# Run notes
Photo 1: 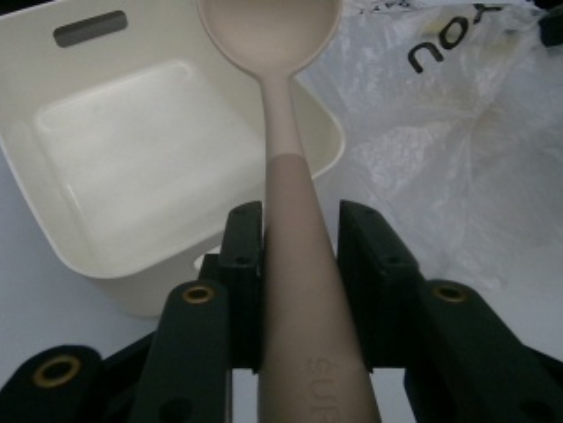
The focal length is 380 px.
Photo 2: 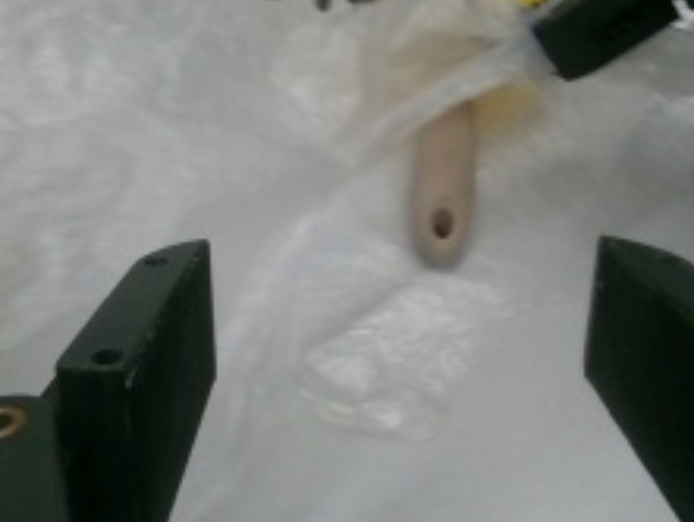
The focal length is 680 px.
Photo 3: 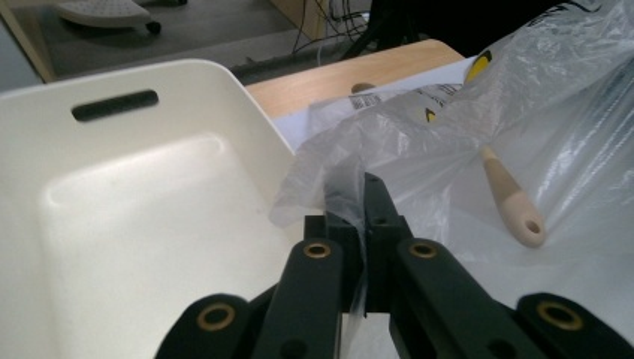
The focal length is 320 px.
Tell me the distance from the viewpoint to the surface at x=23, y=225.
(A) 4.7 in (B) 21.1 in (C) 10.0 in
C
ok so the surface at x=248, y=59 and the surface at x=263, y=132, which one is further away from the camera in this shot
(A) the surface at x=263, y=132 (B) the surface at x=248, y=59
B
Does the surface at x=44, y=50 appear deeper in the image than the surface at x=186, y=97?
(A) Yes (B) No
A
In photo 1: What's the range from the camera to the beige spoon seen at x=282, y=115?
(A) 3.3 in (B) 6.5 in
B
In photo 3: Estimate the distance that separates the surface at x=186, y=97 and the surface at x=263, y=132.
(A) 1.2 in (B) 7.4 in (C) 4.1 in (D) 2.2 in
C
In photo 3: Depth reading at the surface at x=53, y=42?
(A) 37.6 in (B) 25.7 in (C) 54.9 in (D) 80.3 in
C
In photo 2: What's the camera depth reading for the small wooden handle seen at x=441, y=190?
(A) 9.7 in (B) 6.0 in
A
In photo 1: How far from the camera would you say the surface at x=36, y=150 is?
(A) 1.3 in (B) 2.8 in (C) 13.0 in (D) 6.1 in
C
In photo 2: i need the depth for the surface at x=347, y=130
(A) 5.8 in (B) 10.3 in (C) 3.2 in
B
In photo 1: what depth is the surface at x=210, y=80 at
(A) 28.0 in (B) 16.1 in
B
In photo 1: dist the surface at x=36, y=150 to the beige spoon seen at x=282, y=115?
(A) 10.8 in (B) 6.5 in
A
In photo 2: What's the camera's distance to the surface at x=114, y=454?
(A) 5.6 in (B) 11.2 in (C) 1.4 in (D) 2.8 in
D
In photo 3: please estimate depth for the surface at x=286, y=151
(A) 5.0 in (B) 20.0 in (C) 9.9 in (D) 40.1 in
C
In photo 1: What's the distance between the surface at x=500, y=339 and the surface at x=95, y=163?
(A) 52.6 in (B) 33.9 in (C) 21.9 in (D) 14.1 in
D
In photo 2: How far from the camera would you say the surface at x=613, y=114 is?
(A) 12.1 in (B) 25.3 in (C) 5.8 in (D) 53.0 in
A
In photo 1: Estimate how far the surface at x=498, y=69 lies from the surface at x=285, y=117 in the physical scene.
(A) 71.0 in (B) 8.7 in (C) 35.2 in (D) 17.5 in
B
